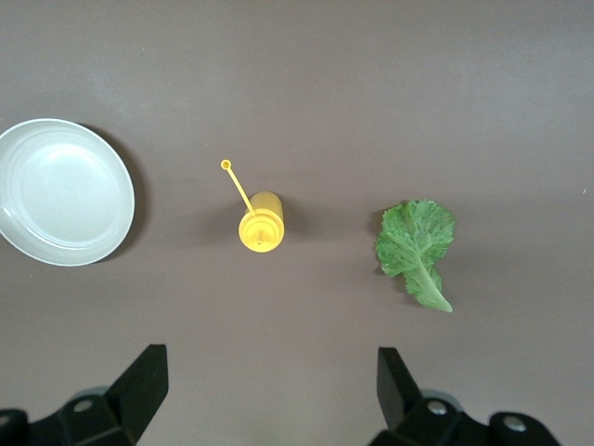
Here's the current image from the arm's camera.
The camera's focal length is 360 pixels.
Would moving the yellow squeeze bottle @ (x=261, y=225) a bit to the right, as the camera sees it, bring it sideways closer to the green lettuce leaf @ (x=415, y=237)?
A. no
B. yes
Answer: B
Which has fewer pixel columns between it and the image's left edge: the yellow squeeze bottle @ (x=261, y=225) or the green lettuce leaf @ (x=415, y=237)?
A. the yellow squeeze bottle
B. the green lettuce leaf
Answer: A
